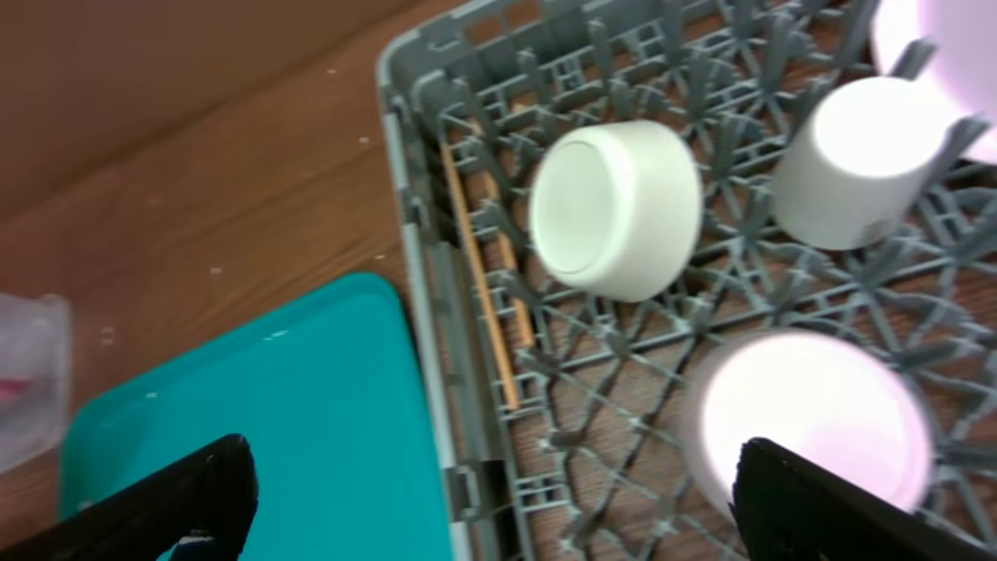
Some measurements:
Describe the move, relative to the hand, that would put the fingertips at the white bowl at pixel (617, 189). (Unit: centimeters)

right: 6.7 / up: 0.0 / forward: 20.2

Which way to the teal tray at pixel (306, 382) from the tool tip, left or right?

left

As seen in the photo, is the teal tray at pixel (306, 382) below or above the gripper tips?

above

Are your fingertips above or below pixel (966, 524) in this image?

above

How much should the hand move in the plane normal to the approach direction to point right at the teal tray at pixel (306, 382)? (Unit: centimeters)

left: 17.2 / down: 20.3

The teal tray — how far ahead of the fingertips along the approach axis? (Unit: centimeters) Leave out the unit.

30.2

